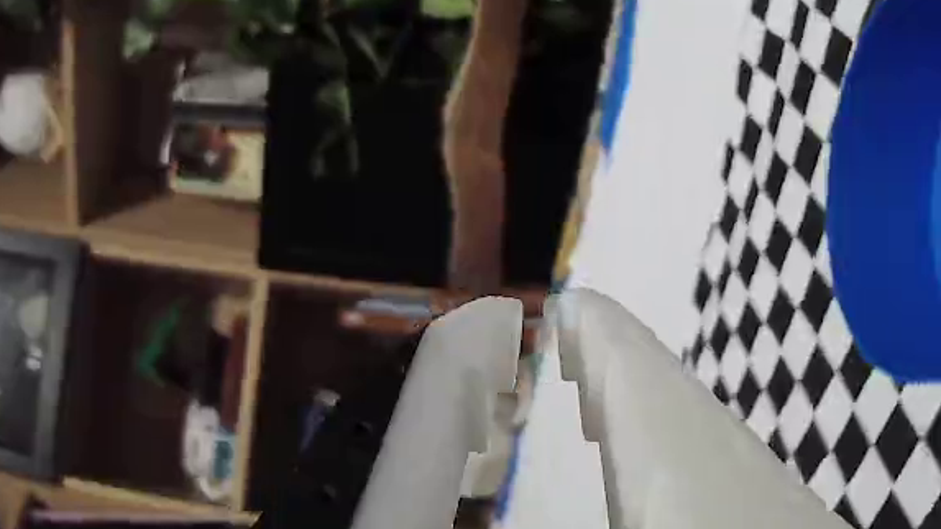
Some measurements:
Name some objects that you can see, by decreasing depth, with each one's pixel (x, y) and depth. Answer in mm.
- book: [206, 158], 1612 mm
- book: [215, 79], 1572 mm
- book: [253, 117], 1572 mm
- book: [380, 316], 1391 mm

